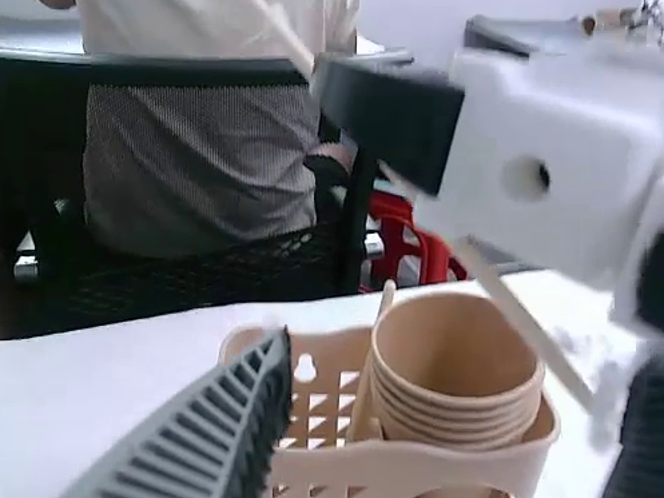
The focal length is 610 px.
The depth of the spot at pixel (195, 370) exceeds that of the spot at pixel (547, 422) by 19.0 cm.
The depth of the spot at pixel (306, 419) exceeds that of the spot at pixel (122, 482) by 23.6 cm.
The depth of the spot at pixel (505, 35) exceeds that of the spot at pixel (313, 309) by 174.7 cm.
Relative to the camera, the spot at pixel (160, 151) sits at a depth of 71.1 cm.
Measured point to point, the spot at pixel (195, 370) and the spot at pixel (547, 422) are 26.9 cm apart.
